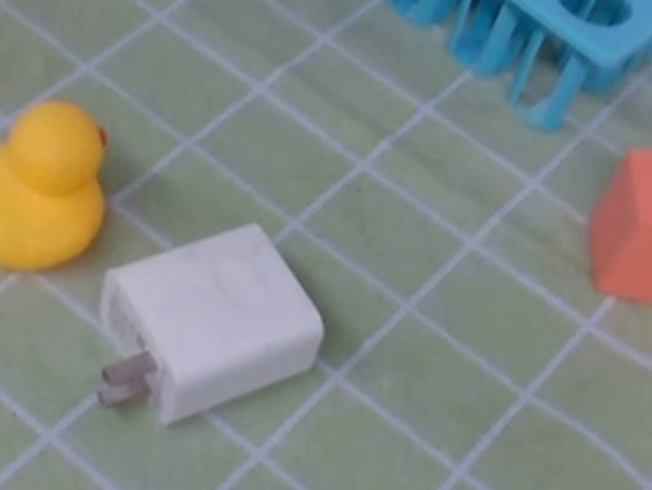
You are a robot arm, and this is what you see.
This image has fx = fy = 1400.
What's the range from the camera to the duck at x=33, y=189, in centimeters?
approx. 43.3cm
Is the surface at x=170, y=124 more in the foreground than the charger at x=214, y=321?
no
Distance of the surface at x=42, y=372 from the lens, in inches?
approx. 16.6in
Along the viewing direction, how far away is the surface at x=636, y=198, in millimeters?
approx. 478mm
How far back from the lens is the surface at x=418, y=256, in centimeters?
approx. 48.7cm
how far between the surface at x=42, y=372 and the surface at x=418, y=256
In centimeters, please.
approx. 14.0cm
